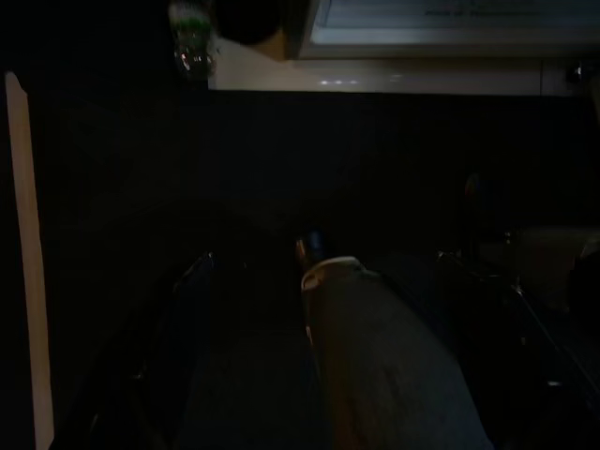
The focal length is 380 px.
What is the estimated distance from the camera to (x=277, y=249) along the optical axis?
2.229ft

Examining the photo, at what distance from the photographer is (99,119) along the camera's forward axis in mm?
636

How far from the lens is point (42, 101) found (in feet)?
2.06

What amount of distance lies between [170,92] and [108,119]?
0.374 ft

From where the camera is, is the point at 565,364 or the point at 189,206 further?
the point at 189,206

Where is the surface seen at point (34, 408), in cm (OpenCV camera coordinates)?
(-48.2, 32.9, 66.9)

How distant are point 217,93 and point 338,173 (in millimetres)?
252

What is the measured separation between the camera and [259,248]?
67.7 cm

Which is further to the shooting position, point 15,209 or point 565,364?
point 15,209

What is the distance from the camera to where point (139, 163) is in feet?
2.12

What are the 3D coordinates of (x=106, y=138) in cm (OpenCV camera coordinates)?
(-33.7, -14.4, 63.9)

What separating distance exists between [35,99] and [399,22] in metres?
0.60

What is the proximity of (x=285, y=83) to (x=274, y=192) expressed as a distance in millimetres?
189

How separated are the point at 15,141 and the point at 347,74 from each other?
574 millimetres

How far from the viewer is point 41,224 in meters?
0.64

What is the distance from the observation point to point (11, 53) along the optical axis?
61.9 cm

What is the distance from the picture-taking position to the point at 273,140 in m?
0.67

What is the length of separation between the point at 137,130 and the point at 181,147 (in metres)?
0.08

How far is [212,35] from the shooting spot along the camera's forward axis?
0.61m

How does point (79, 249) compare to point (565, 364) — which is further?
point (79, 249)

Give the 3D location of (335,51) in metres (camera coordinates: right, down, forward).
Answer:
(0.048, -0.277, 0.609)
